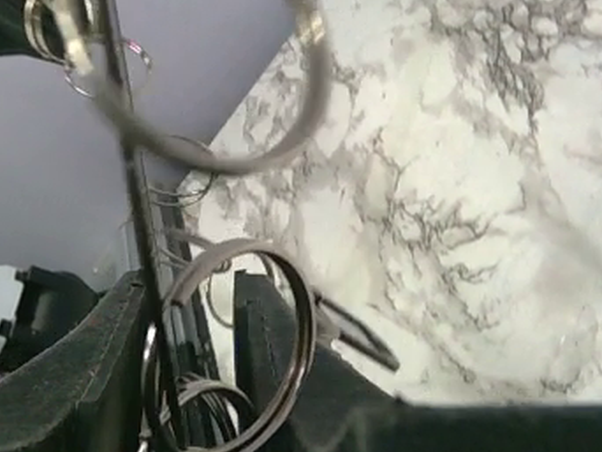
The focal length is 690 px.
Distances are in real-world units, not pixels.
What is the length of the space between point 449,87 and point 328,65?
14.5 centimetres

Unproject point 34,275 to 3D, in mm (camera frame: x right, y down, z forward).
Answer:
(-213, 40, 534)

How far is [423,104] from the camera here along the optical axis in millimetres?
487

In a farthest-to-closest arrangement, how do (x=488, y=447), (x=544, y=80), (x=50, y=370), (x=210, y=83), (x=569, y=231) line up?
(x=210, y=83) → (x=544, y=80) → (x=569, y=231) → (x=50, y=370) → (x=488, y=447)

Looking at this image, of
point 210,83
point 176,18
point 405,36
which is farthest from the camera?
point 210,83

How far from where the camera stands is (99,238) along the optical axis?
856mm

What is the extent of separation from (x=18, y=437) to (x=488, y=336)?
326 mm

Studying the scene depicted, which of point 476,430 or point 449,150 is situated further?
point 449,150

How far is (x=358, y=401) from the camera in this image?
0.078m

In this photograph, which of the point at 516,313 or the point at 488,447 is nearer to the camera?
the point at 488,447

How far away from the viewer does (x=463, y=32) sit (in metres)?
0.487

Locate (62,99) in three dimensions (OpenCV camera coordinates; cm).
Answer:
(-26.8, -14.2, 74.9)

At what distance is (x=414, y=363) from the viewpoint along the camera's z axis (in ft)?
1.285

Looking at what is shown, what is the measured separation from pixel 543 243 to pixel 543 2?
0.554 ft

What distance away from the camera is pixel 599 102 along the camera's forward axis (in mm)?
371

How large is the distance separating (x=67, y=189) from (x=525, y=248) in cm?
59.5

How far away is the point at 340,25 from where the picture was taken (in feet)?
2.086

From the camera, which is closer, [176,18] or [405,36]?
[405,36]

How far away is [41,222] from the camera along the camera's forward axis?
0.822m

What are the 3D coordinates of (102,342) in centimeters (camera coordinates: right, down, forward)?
(-2.9, 1.7, 9.9)

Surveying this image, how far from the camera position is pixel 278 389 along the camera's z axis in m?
0.084

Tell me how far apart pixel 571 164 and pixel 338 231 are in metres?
0.177

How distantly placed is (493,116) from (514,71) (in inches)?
1.27
